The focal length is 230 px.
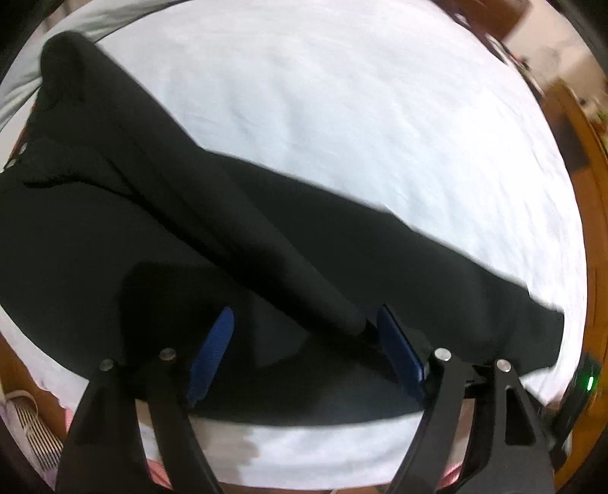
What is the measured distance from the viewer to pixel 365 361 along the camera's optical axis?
0.488 feet

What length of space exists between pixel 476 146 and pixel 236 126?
0.30 meters

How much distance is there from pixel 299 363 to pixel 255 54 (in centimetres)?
30.6

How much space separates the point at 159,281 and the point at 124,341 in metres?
0.05

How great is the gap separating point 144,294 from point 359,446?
19.8 centimetres

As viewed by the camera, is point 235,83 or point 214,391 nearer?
point 214,391

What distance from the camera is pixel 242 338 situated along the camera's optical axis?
0.14m

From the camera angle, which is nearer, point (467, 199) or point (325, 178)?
point (325, 178)

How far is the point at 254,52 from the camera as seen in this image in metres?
0.19

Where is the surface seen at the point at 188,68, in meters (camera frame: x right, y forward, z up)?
(-0.127, 0.172, 0.197)

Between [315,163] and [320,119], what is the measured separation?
0.167 ft

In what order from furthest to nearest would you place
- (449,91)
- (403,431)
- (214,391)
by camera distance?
1. (449,91)
2. (403,431)
3. (214,391)

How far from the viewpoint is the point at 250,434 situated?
123 mm

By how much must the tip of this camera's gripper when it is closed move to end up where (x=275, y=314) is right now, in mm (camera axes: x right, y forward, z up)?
(-18, 11, -6)

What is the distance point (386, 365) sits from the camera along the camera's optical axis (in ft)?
0.49

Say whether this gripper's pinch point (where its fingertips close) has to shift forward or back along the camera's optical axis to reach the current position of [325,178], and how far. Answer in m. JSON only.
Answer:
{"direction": "forward", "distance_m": 0.042}

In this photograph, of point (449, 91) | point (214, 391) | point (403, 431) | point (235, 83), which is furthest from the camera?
point (449, 91)

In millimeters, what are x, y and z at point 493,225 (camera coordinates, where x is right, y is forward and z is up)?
(214, 200, 28)

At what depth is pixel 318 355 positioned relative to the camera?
144 mm

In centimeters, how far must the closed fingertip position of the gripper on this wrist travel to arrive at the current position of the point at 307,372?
4.9

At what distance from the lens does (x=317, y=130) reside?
181 millimetres

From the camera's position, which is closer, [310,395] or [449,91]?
[310,395]

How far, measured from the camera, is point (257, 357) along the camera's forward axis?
0.447ft

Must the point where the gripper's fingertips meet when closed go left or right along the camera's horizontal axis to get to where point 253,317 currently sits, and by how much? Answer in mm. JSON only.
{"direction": "left", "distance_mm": 32}

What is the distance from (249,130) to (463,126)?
283mm

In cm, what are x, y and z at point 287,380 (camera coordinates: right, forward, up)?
(-1.2, 13.8, -8.8)

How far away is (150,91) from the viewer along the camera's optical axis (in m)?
0.16
